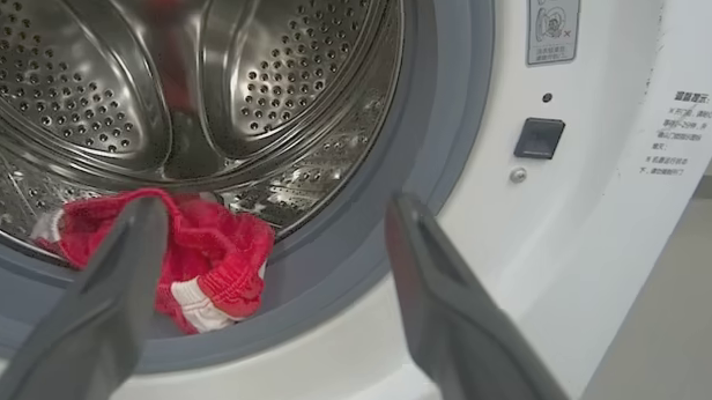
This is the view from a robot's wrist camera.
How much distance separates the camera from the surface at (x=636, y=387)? about 84.0 cm
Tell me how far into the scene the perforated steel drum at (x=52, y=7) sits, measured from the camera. about 48.7 cm
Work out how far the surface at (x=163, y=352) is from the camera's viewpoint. about 31.6 cm
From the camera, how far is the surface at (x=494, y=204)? about 31.8 cm
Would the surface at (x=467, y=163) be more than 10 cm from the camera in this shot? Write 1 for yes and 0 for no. 1
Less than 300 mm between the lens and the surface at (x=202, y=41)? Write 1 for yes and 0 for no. 0
